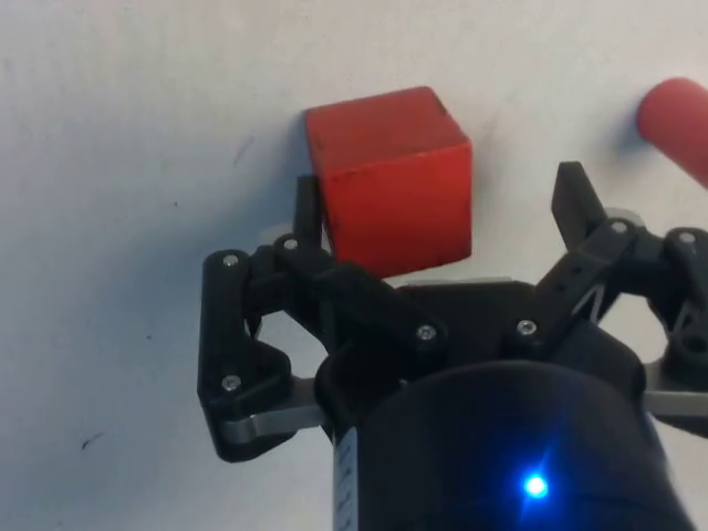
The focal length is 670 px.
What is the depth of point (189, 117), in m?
0.245
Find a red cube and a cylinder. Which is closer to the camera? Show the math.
Red cube: pixel (392, 155), depth ~ 21.9 cm
Cylinder: pixel (672, 116), depth ~ 26.5 cm
Depths: 21.9 < 26.5
Closer to the camera: red cube
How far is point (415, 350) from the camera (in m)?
0.132
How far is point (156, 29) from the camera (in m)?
0.225
